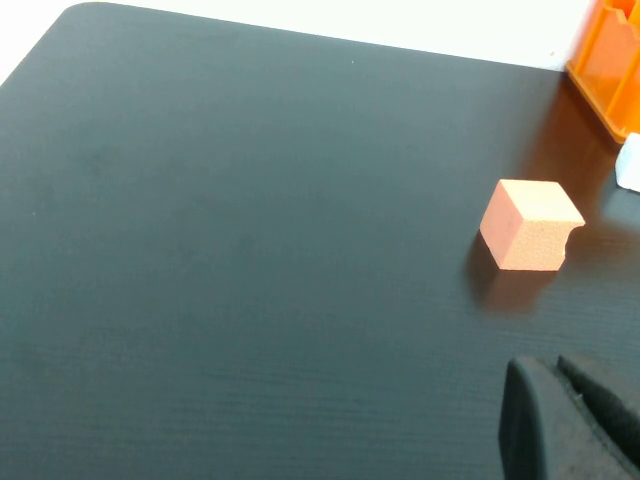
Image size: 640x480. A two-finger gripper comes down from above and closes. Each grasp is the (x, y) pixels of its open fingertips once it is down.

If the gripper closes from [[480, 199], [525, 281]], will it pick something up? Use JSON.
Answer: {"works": true}

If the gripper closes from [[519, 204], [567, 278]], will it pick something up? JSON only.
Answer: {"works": true}

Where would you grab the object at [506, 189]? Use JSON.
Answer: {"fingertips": [[472, 201], [586, 274]]}

